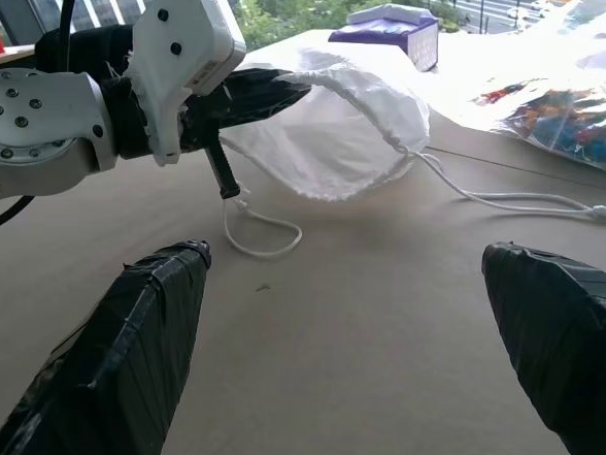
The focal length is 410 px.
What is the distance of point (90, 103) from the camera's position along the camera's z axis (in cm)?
21.1

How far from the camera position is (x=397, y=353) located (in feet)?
0.642

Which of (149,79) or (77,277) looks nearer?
(149,79)

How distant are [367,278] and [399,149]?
88 mm

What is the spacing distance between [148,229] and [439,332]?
0.773ft

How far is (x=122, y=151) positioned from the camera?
0.233m

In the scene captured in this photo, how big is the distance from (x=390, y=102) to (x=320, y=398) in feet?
0.600

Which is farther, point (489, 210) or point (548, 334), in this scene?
point (489, 210)

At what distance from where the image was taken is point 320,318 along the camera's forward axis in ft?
0.729

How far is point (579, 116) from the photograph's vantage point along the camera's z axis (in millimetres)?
289

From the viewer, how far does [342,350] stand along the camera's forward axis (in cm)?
20.3

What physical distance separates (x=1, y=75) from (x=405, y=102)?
0.753ft

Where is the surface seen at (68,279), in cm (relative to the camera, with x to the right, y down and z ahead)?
(-17.1, 3.7, 29.5)

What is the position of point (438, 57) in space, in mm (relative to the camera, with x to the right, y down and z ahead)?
(186, -233, 548)

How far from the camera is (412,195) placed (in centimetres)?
29.6

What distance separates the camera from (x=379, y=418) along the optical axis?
0.172 meters

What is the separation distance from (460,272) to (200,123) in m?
0.170

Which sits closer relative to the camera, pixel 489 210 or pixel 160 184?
pixel 489 210

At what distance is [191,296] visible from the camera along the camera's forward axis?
0.290ft

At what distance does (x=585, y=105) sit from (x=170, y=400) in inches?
13.37

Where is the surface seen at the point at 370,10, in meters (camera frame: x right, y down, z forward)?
(0.090, -0.288, 0.530)

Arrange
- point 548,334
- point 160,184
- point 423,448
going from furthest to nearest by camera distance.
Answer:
point 160,184
point 423,448
point 548,334

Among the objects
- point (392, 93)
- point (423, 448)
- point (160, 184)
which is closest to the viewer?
point (423, 448)
